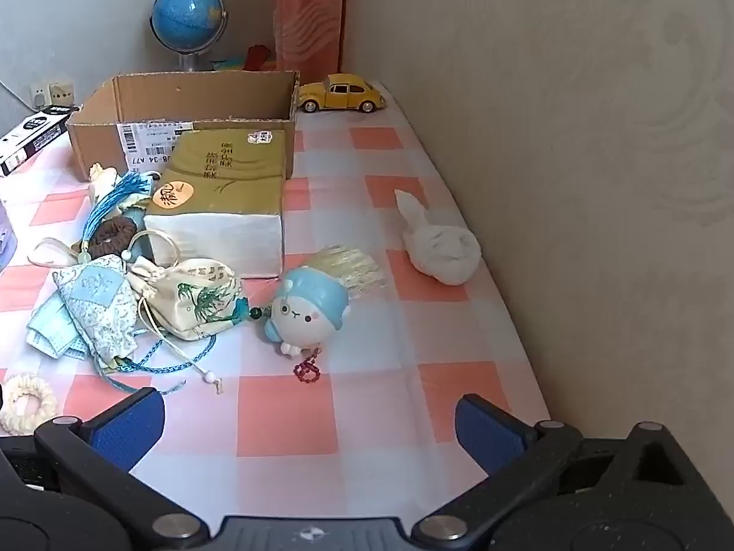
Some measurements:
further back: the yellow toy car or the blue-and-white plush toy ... the yellow toy car
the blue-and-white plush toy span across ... 4 cm
